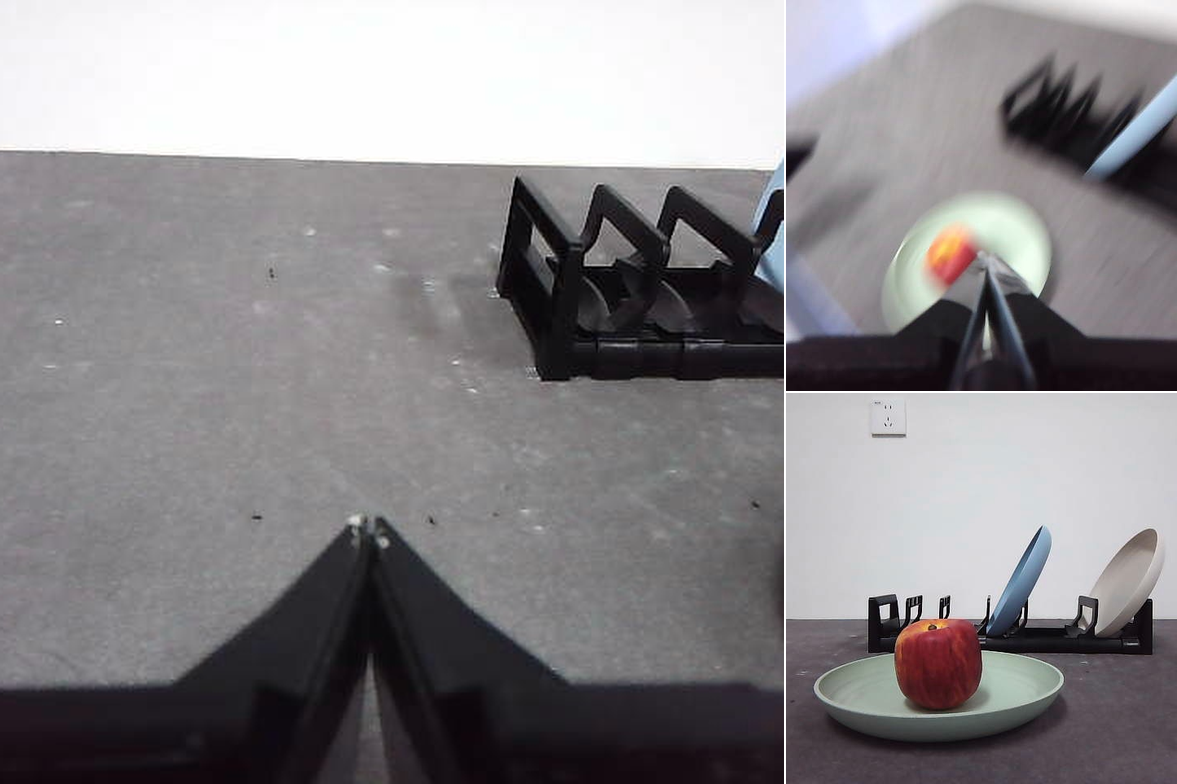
Prompt: how far away is the surface at (398,34) from the camera in this shot
Response: The camera is 69.3 centimeters from the surface at (398,34).

Prompt: Please tell me the depth of the surface at (305,473) as seen from the camera.
Response: Close to 33.6 centimeters.

Prompt: Quick one: the surface at (347,305) or the surface at (627,589), which is farther out from the camera?
Response: I'd go with the surface at (347,305).

Prompt: What depth does the camera see the surface at (277,240) at?
Response: It's 56.4 centimeters away.

Prompt: Work out how far the surface at (603,310) is from the camera's viewpoint.
Response: I'd say 44.1 centimeters.

